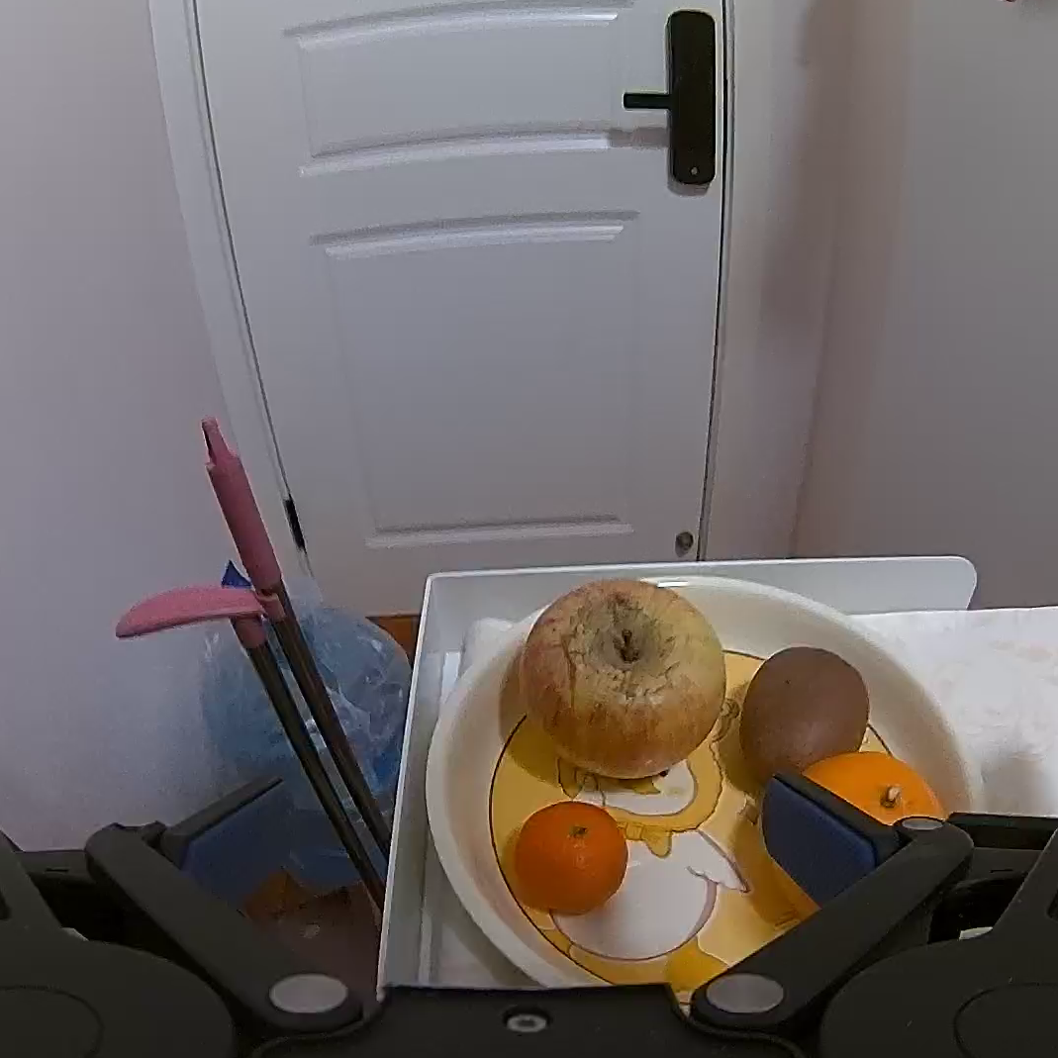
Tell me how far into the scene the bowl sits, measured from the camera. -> 27.5 cm
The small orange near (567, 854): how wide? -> 3.6 cm
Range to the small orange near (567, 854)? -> 21.9 cm
